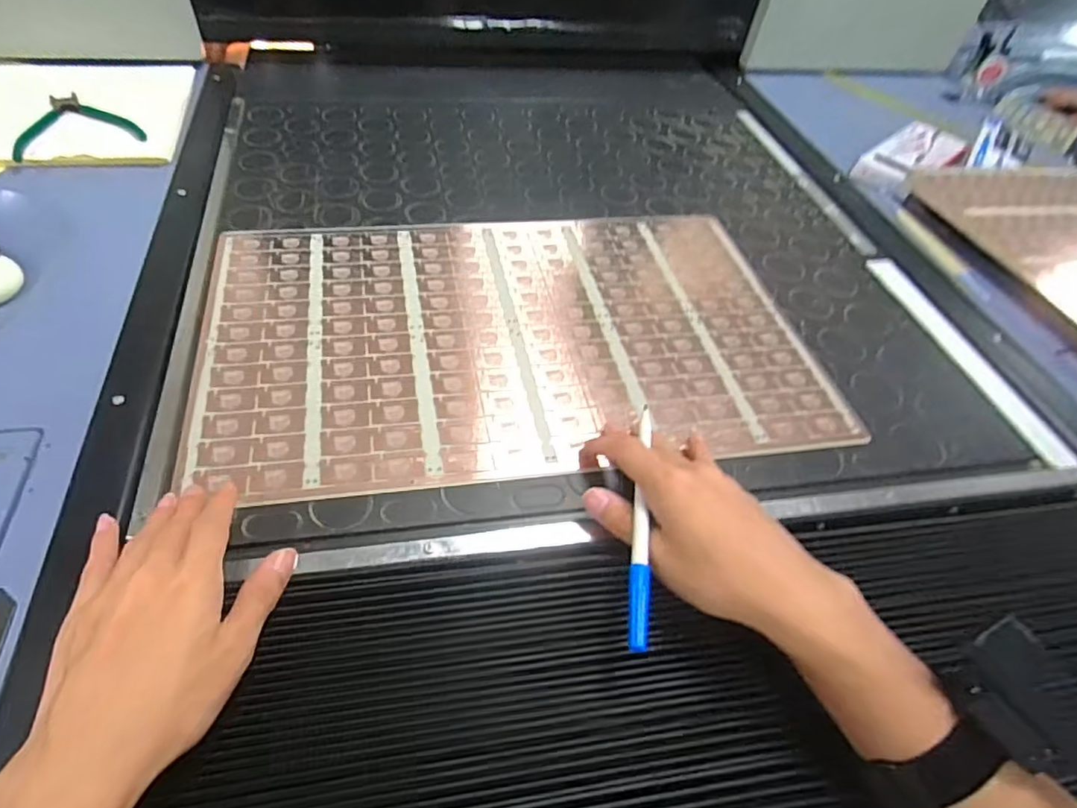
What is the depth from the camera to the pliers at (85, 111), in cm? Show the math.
Edges: (11, 152), (144, 130)
Actual span across the line of sight: about 15.0 cm
Apparent span = sqrt((144 - 11)^2 + (152 - 130)^2) = 135 px
Focal length: about 580 px
Depth = focal length * actual span / apparent span = 580 * 15.0 / 135 = 64.4 cm
